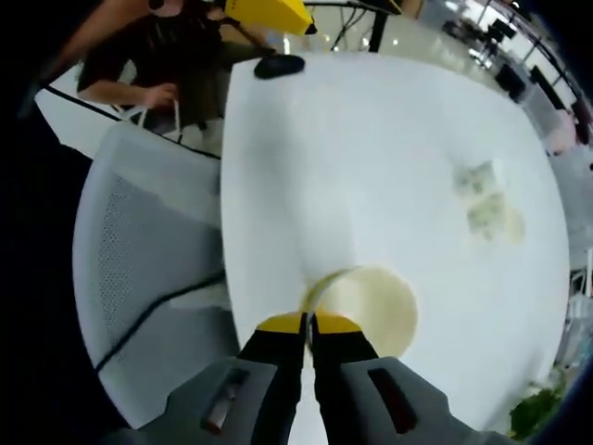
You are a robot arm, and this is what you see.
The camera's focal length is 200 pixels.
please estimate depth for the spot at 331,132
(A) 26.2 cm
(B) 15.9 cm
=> A
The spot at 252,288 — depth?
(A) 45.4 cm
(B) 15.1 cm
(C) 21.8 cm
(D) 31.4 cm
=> C
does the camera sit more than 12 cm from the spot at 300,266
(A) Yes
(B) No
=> A
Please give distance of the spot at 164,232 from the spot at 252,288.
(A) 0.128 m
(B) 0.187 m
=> A
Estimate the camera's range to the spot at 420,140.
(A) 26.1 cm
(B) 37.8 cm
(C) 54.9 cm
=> A
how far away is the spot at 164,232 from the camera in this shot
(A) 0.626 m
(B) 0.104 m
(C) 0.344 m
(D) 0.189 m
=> D
